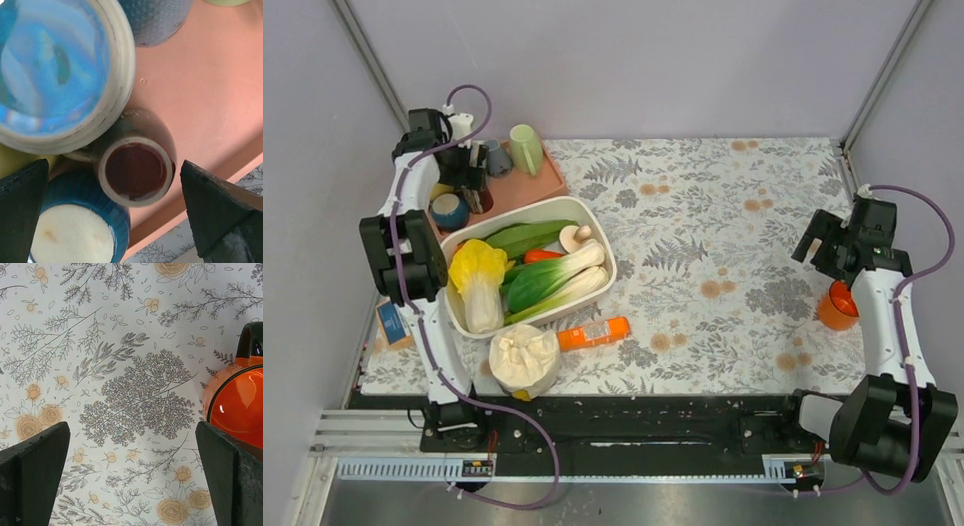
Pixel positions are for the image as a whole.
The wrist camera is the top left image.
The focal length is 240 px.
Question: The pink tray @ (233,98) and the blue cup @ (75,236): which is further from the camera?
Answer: The pink tray.

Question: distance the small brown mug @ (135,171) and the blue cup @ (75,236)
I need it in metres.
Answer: 0.073 m.

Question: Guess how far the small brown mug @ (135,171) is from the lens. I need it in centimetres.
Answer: 13.3 cm.

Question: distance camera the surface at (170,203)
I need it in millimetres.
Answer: 227 mm.

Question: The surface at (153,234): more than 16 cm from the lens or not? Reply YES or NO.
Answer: YES.

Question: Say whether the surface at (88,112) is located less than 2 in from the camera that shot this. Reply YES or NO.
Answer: NO.

